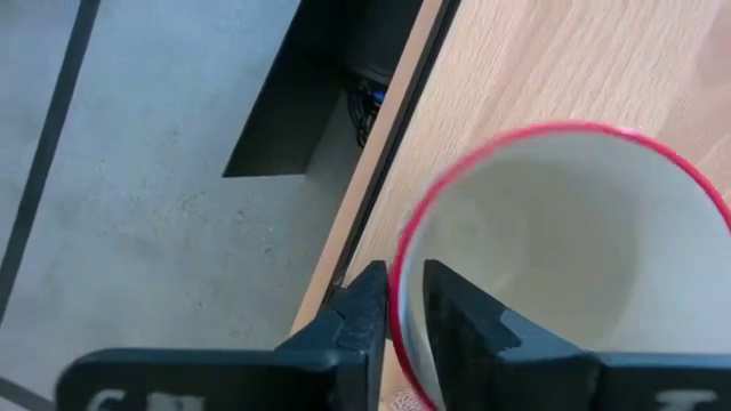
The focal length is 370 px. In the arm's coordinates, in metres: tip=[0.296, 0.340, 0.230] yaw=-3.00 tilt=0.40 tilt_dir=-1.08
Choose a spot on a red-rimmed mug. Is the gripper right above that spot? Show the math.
Red-rimmed mug: pixel (620, 243)
Going straight down, the gripper lands at: (403, 273)
Error right in the picture ≈ 0.079 m
Error up in the picture ≈ 0.007 m
Picture right, in the arm's axes = (cos(yaw), sin(yaw)) = (cos(-3.00), sin(-3.00)) = (-0.990, -0.141)
Picture up, in the arm's axes = (-sin(yaw), cos(yaw)) = (0.141, -0.990)
Move = error right · picture right + error up · picture up = 0.079 · (-0.990, -0.141) + 0.007 · (0.141, -0.990) = (-0.077, -0.018) m
Goal = tip + move = (0.296, 0.340) + (-0.077, -0.018) = (0.219, 0.322) m
Distance to move = √((-0.077)² + (-0.018)²) = 0.079 m
Lined up (within 0.02 m)? 0.079 ≥ 0.02, so no
